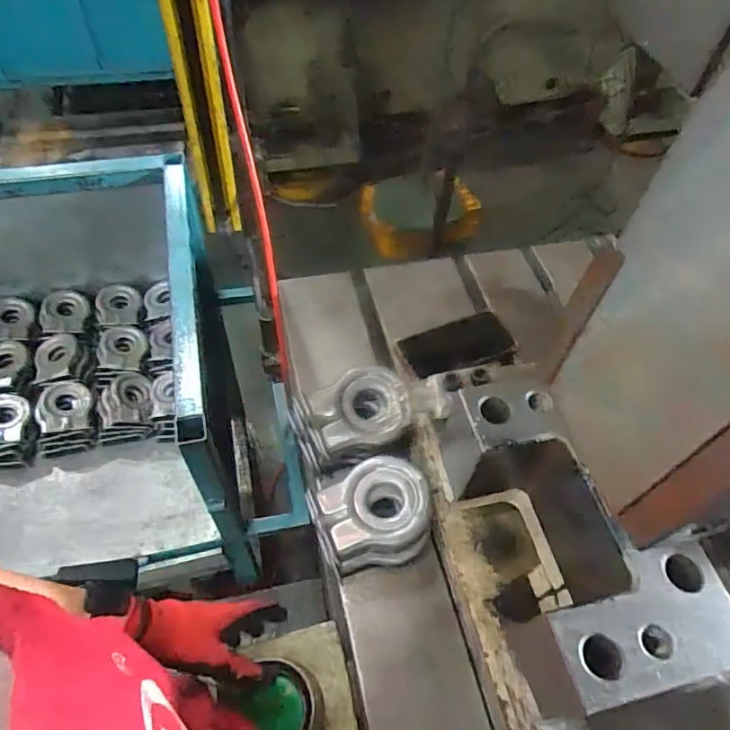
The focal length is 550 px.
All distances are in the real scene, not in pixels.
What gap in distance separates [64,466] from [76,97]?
1661 millimetres

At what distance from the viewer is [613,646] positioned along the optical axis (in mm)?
352

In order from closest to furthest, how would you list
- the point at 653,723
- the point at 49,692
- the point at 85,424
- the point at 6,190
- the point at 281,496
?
the point at 49,692, the point at 653,723, the point at 6,190, the point at 85,424, the point at 281,496

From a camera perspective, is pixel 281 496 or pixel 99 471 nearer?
pixel 99 471

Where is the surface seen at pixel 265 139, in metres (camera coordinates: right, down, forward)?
(-0.403, -0.915, 2.227)

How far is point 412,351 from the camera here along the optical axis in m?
0.78

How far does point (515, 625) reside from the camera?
0.53m

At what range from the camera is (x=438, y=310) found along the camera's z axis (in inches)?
31.33

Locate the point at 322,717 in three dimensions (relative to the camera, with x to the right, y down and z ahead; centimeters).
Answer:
(-4.1, 33.7, 52.4)

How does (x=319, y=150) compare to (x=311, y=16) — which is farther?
(x=319, y=150)

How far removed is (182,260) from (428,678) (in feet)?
2.12

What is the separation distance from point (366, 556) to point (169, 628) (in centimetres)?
19.6

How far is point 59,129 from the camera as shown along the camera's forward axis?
2.03 m

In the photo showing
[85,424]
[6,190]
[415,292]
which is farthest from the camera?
[85,424]

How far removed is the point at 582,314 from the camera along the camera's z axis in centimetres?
27.6

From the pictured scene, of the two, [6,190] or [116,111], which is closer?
[6,190]

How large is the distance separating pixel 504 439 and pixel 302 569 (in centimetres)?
112.8

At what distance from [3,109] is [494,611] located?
246.9cm

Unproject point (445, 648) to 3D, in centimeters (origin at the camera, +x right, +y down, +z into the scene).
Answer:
(8.2, 28.8, 55.7)

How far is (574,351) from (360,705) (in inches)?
17.13

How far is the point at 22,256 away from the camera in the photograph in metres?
1.05

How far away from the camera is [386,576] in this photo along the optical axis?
0.59 m

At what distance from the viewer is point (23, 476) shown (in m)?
1.00
